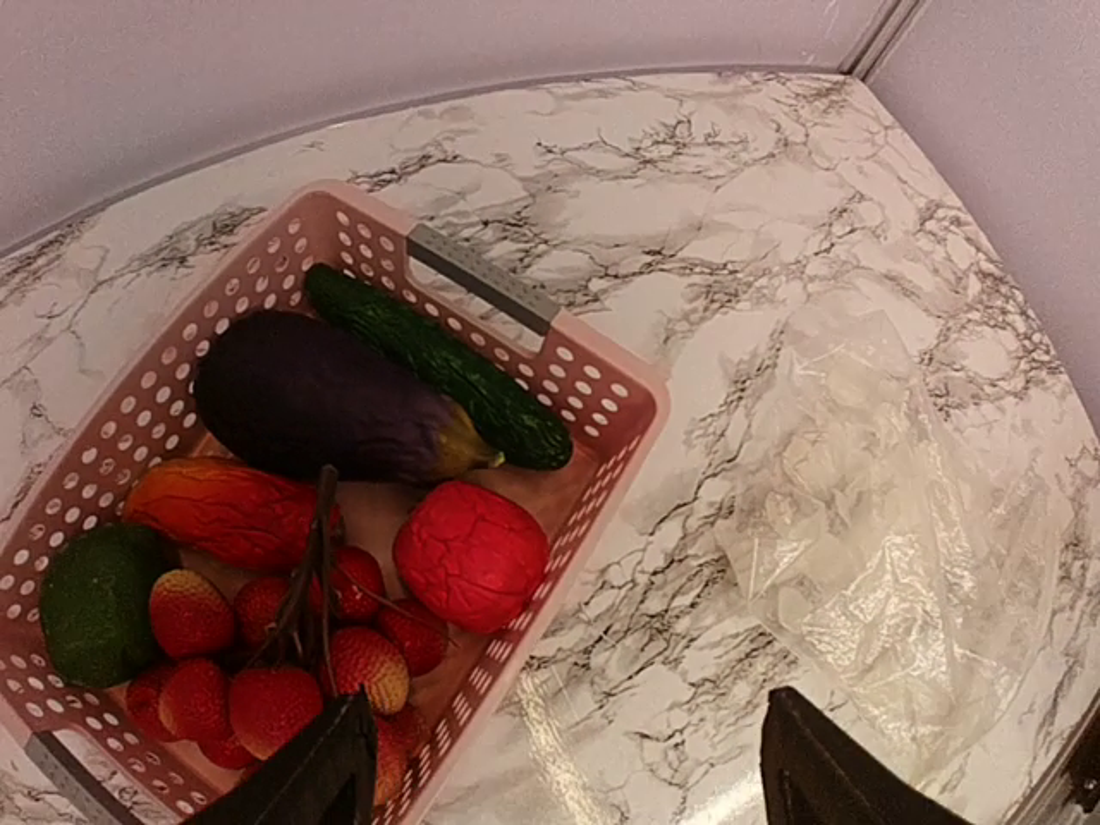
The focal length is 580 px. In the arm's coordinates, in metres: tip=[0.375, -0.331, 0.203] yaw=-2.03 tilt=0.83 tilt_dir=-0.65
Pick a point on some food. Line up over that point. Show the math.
Food: pixel (513, 421)
Spot straight below the gripper: (508, 686)
Offset right in the image ≈ 0.005 m
Offset up in the image ≈ 0.118 m
Image right, in the arm's axes = (cos(yaw), sin(yaw)) = (cos(-2.03), sin(-2.03)) = (-0.443, -0.896)
Image up, in the arm's axes = (-sin(yaw), cos(yaw)) = (0.896, -0.443)
Move = offset right · image right + offset up · image up = 0.005 · (-0.443, -0.896) + 0.118 · (0.896, -0.443) = (0.104, -0.057) m
New position = tip + move = (0.375, -0.331) + (0.104, -0.057) = (0.479, -0.388) m
Distance to move = √(0.104² + (-0.057)²) = 0.119 m
Lined up already (within 0.02 m)? 0.119 ≥ 0.02, so no
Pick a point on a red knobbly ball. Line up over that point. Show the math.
Red knobbly ball: pixel (421, 645)
Spot straight below the gripper: (508, 686)
Offset right in the image ≈ -0.034 m
Offset up in the image ≈ 0.014 m
Image right, in the arm's axes = (cos(yaw), sin(yaw)) = (cos(-2.03), sin(-2.03)) = (-0.443, -0.896)
Image up, in the arm's axes = (-sin(yaw), cos(yaw)) = (0.896, -0.443)
Move = offset right · image right + offset up · image up = -0.034 · (-0.443, -0.896) + 0.014 · (0.896, -0.443) = (0.028, 0.024) m
New position = tip + move = (0.375, -0.331) + (0.028, 0.024) = (0.403, -0.307) m
Distance to move = √(0.028² + 0.024²) = 0.037 m
Lined up already (within 0.02 m)? 0.037 ≥ 0.02, so no
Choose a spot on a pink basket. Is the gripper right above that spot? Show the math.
Pink basket: pixel (605, 394)
Spot straight below the gripper: (508, 686)
Offset right in the image ≈ 0.046 m
Offset up in the image ≈ 0.126 m
Image right, in the arm's axes = (cos(yaw), sin(yaw)) = (cos(-2.03), sin(-2.03)) = (-0.443, -0.896)
Image up, in the arm's axes = (-sin(yaw), cos(yaw)) = (0.896, -0.443)
Move = offset right · image right + offset up · image up = 0.046 · (-0.443, -0.896) + 0.126 · (0.896, -0.443) = (0.093, -0.097) m
New position = tip + move = (0.375, -0.331) + (0.093, -0.097) = (0.468, -0.428) m
Distance to move = √(0.093² + (-0.097)²) = 0.134 m
Lined up (within 0.02 m)? 0.134 ≥ 0.02, so no
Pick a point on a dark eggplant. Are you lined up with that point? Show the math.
Dark eggplant: pixel (296, 396)
Spot straight below the gripper: (508, 686)
Offset right in the image ≈ -0.092 m
Offset up in the image ≈ 0.114 m
Image right, in the arm's axes = (cos(yaw), sin(yaw)) = (cos(-2.03), sin(-2.03)) = (-0.443, -0.896)
Image up, in the arm's axes = (-sin(yaw), cos(yaw)) = (0.896, -0.443)
Move = offset right · image right + offset up · image up = -0.092 · (-0.443, -0.896) + 0.114 · (0.896, -0.443) = (0.143, 0.032) m
New position = tip + move = (0.375, -0.331) + (0.143, 0.032) = (0.518, -0.299) m
Distance to move = √(0.143² + 0.032²) = 0.147 m
Lined up (within 0.02 m)? 0.147 ≥ 0.02, so no
